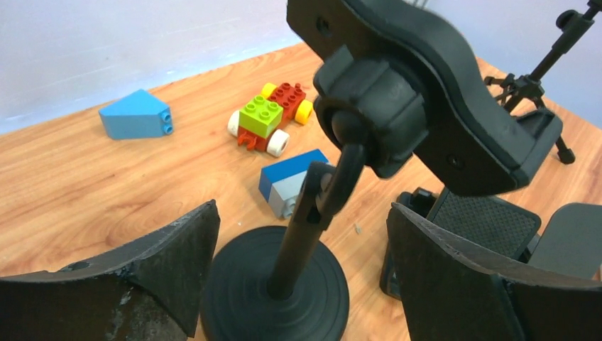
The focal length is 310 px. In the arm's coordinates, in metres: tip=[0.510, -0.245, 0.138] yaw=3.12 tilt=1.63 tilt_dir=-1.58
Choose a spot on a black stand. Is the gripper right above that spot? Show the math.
Black stand: pixel (523, 88)
Where the gripper would land: (303, 209)
Gap right in the image ≈ 0.308 m
Gap up in the image ≈ 0.279 m
Image right, in the arm's axes = (cos(yaw), sin(yaw)) = (cos(3.12), sin(3.12)) = (-1.000, 0.022)
Image up, in the arm's axes = (-sin(yaw), cos(yaw)) = (-0.022, -1.000)
Move = gap right × image right + gap up × image up = 0.308 × (-1.000, 0.022) + 0.279 × (-0.022, -1.000) = (-0.314, -0.272) m
Target = tip + move = (0.510, -0.245) + (-0.314, -0.272) = (0.196, -0.517) m
Distance to move = √((-0.314)² + (-0.272)²) = 0.415 m
Lined up (within 0.02 m)? 0.415 ≥ 0.02, so no
